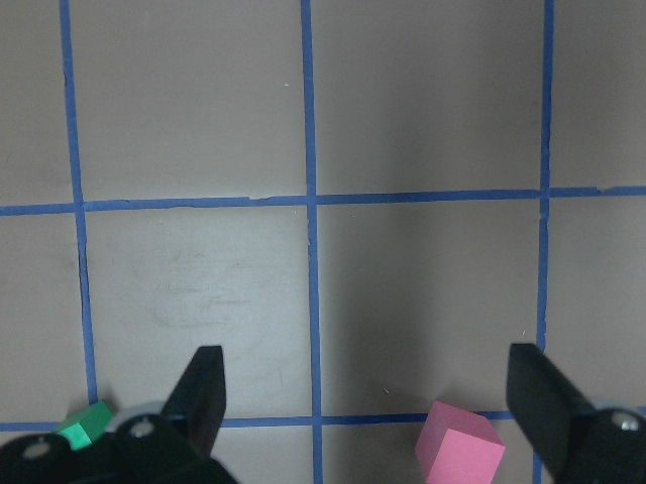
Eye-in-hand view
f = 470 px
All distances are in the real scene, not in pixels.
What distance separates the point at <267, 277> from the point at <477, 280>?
21.7 centimetres
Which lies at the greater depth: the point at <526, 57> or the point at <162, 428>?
the point at <526, 57>
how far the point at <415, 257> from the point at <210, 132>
24.3 centimetres
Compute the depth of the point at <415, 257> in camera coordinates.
48.6 centimetres
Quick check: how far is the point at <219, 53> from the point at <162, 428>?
43.3 centimetres
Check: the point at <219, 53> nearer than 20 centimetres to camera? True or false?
false
